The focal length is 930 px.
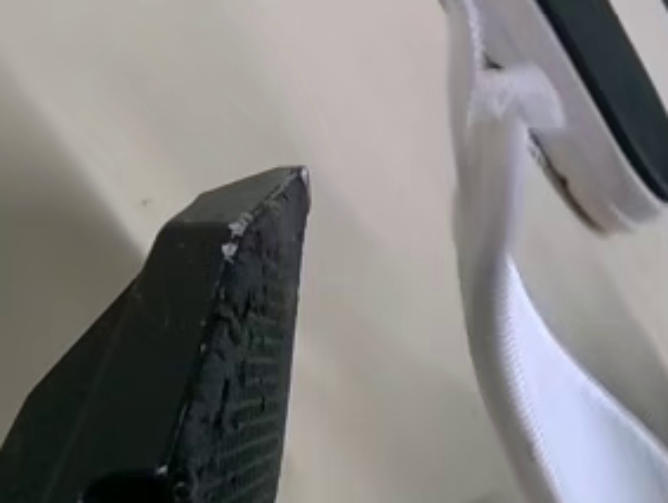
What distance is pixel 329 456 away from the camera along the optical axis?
0.567ft

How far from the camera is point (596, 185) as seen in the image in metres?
0.31

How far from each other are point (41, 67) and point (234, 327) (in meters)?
0.10

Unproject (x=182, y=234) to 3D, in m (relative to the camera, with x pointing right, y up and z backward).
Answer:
(-0.012, 0.002, -0.080)

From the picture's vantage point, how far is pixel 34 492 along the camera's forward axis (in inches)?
2.53

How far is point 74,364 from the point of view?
0.07 metres

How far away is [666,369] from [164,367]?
289 millimetres

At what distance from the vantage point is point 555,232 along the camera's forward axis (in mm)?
298

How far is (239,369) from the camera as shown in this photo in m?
0.08

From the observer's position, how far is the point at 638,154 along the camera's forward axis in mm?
310

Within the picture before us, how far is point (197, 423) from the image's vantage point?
6.8 cm

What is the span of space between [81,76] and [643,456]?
11.0 cm

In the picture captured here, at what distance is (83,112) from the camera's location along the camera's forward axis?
0.524 feet

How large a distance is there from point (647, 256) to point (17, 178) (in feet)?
0.90

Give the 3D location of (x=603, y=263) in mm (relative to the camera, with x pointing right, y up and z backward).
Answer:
(93, -4, -319)

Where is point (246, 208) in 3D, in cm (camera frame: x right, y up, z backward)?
(-0.8, 0.4, -8.6)
